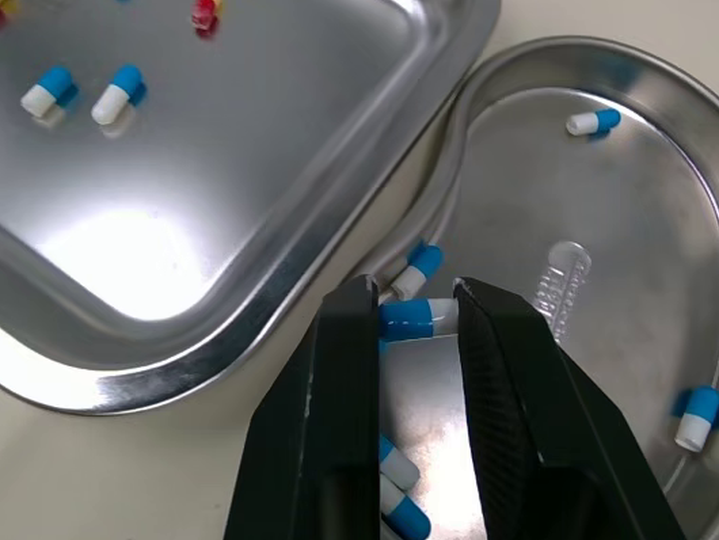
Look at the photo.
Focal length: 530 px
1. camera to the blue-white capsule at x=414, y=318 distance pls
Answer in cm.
11.6 cm
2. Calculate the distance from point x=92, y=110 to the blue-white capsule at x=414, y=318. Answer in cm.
13.6 cm
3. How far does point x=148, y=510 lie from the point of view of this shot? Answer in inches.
5.4 in
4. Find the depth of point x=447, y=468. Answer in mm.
140 mm
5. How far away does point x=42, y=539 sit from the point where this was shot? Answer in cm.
13.3 cm
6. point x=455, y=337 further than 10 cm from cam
yes
